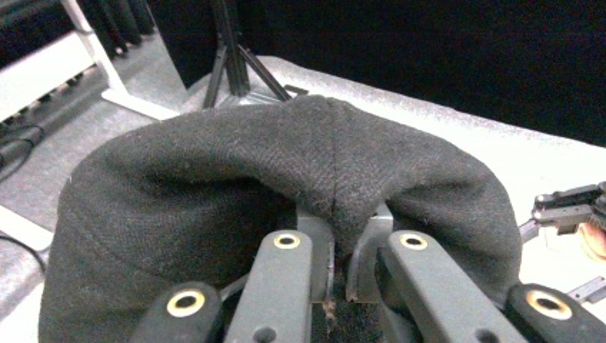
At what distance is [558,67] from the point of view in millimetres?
1050

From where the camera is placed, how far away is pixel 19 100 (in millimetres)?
1275

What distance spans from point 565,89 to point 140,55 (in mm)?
2190

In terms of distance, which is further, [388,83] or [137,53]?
[137,53]

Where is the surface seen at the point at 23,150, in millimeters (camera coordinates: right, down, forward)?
(-1319, -99, 1452)

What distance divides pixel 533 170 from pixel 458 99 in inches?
16.14

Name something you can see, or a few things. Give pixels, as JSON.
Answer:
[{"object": "dark wool cap", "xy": [286, 186]}]

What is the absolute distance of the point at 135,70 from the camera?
6.060 ft

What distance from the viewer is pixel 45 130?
153.7cm

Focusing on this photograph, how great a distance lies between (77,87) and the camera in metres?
1.745

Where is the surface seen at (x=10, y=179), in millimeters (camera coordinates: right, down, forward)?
(-1277, 33, 1345)

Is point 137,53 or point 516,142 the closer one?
point 516,142

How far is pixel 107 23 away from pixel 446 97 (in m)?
1.932

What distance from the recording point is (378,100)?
146.7 centimetres

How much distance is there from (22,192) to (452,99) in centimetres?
188.0

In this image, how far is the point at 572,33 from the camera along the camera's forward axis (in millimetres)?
961

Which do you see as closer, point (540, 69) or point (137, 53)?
point (540, 69)

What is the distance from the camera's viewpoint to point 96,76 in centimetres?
181.5
